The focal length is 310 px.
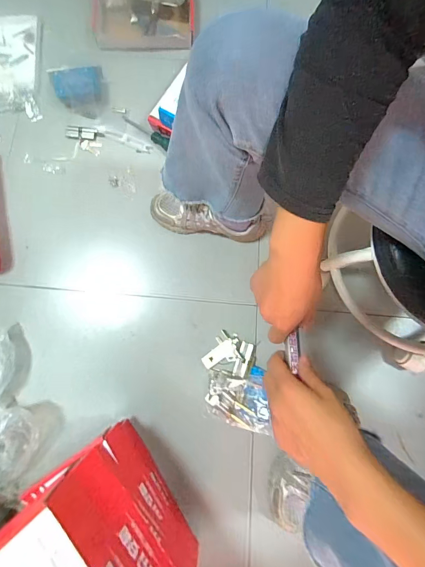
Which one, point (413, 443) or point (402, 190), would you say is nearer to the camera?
point (402, 190)

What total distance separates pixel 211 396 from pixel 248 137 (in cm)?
50.5

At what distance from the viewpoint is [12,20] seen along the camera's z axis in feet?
2.163

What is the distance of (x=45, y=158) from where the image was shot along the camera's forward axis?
0.659 metres

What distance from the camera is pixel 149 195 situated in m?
0.708

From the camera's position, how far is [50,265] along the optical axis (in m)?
0.666

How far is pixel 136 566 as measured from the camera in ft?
1.407

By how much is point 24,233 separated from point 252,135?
1.909 feet

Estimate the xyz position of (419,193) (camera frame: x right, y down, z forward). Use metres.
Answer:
(0.233, -0.110, 0.356)

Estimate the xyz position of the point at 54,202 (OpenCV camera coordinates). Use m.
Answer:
(-0.361, -0.194, 0.660)

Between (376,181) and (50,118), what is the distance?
28.33 inches

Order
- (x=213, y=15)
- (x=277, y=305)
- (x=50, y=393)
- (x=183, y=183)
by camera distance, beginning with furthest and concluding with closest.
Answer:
(x=213, y=15), (x=50, y=393), (x=183, y=183), (x=277, y=305)

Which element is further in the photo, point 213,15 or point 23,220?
point 213,15

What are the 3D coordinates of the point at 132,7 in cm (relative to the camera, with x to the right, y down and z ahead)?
(-19.9, -70.0, 65.8)

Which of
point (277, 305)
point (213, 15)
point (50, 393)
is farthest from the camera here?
point (213, 15)

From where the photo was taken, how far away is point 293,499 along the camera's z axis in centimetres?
60.6

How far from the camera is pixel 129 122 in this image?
2.194 ft

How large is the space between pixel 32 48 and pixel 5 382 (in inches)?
30.89

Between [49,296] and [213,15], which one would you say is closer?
[49,296]

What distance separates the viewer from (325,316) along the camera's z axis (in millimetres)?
694

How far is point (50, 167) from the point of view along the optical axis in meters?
0.656

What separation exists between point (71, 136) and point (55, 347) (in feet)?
1.568

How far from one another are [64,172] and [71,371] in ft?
1.431
